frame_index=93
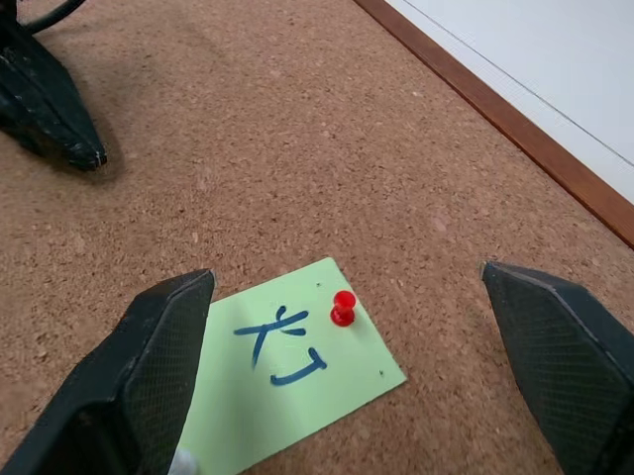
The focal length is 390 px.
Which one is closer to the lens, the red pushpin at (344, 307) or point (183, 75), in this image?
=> The red pushpin at (344, 307)
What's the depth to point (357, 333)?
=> Around 12.5 centimetres
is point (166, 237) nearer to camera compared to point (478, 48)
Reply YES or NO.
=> YES
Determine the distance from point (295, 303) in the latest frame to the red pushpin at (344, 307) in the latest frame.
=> Around 1.9 centimetres
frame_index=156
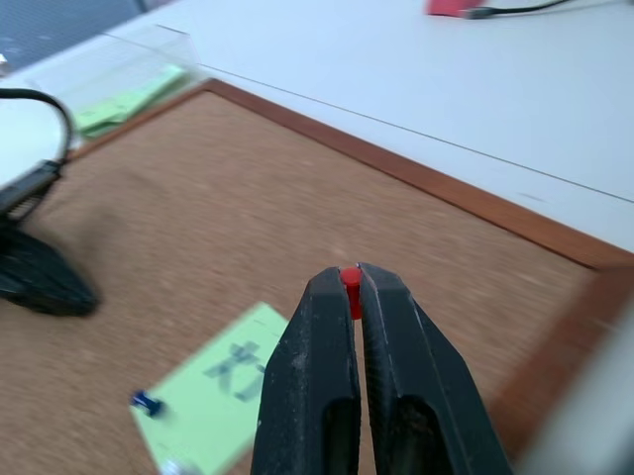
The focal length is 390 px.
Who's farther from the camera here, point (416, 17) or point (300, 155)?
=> Point (416, 17)
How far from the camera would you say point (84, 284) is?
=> Around 21.1 centimetres
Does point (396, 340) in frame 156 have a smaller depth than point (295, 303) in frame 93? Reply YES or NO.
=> YES
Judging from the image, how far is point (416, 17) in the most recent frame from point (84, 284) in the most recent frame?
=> Around 45.0 centimetres
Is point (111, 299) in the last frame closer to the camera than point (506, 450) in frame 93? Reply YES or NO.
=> NO
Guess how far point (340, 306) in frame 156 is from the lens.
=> Around 7.6 centimetres
